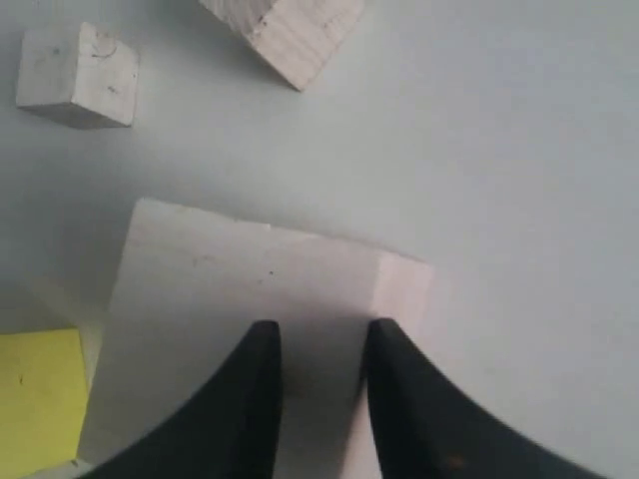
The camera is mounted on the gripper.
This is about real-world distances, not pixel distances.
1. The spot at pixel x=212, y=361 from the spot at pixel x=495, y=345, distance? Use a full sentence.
The real-world distance between the spot at pixel x=212, y=361 and the spot at pixel x=495, y=345 is approximately 10.9 cm.
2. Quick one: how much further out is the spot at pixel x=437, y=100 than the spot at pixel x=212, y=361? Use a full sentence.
Taking the spot at pixel x=212, y=361 as the reference, the spot at pixel x=437, y=100 is farther away by 7.8 cm.
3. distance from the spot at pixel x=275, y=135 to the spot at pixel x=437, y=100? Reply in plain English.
Straight-line distance, the spot at pixel x=275, y=135 to the spot at pixel x=437, y=100: 7.5 cm.
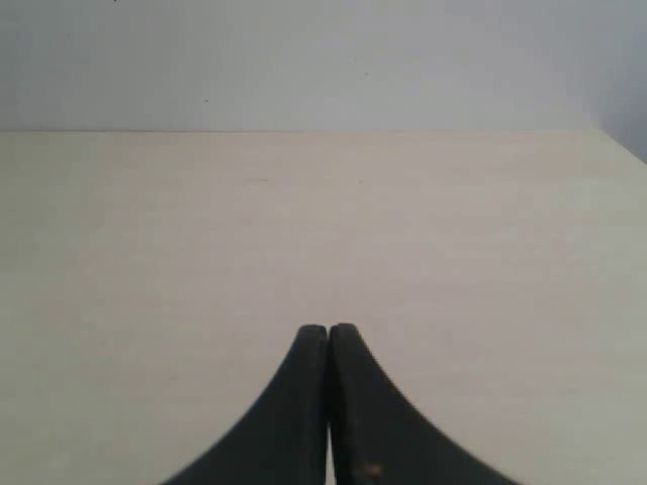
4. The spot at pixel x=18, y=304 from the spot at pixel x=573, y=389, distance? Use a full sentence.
The real-world distance between the spot at pixel x=18, y=304 and the spot at pixel x=573, y=389 is approximately 41.0 cm.
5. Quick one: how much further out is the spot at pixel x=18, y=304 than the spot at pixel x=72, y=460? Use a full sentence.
Taking the spot at pixel x=72, y=460 as the reference, the spot at pixel x=18, y=304 is farther away by 11.0 cm.
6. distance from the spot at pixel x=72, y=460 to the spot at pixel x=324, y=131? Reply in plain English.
Straight-line distance, the spot at pixel x=72, y=460 to the spot at pixel x=324, y=131: 50.6 cm.
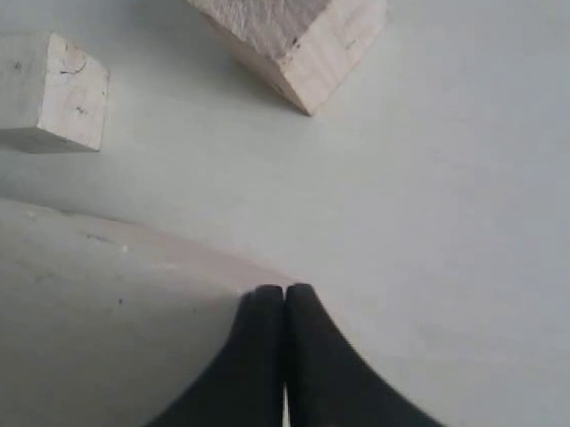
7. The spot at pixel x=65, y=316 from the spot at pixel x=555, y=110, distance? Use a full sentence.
The real-world distance between the spot at pixel x=65, y=316 and the spot at pixel x=555, y=110 is approximately 17.1 cm.
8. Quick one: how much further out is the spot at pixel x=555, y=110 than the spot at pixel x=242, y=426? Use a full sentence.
Taking the spot at pixel x=242, y=426 as the reference, the spot at pixel x=555, y=110 is farther away by 11.3 cm.
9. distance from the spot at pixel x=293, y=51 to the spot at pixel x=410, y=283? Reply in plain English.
Straight-line distance, the spot at pixel x=293, y=51 to the spot at pixel x=410, y=283: 9.2 cm.
